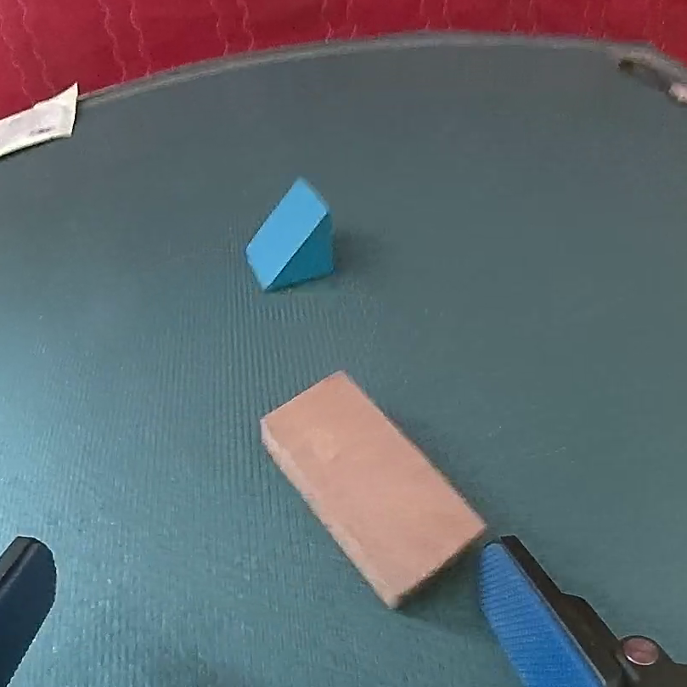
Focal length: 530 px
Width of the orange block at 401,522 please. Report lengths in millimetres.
28 mm
